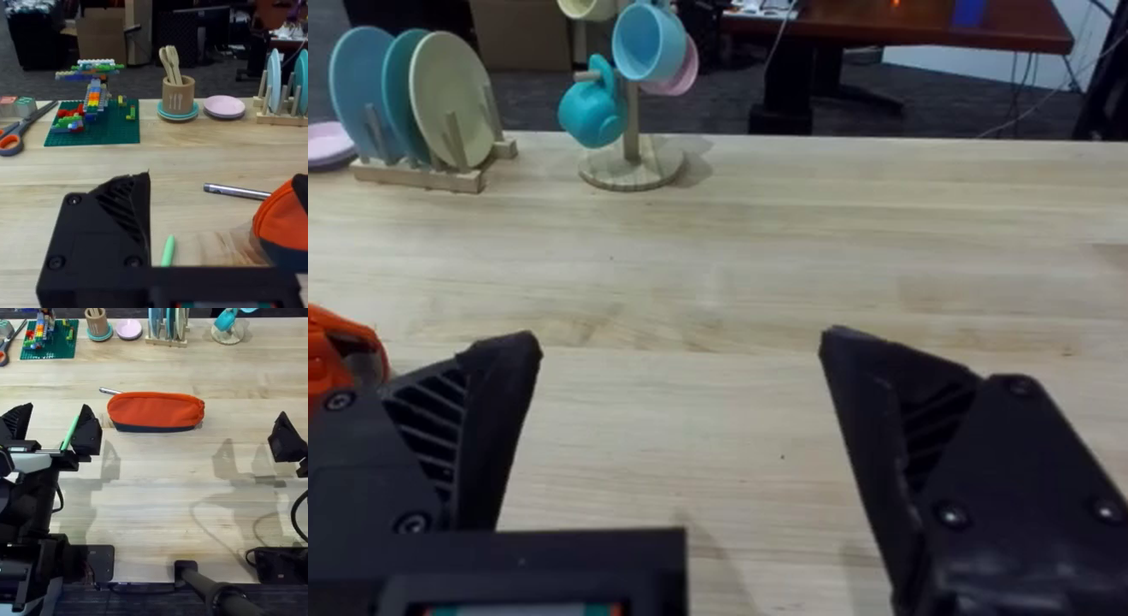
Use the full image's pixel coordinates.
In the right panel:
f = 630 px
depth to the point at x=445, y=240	486 millimetres
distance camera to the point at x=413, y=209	519 millimetres
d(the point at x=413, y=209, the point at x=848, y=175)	388 millimetres
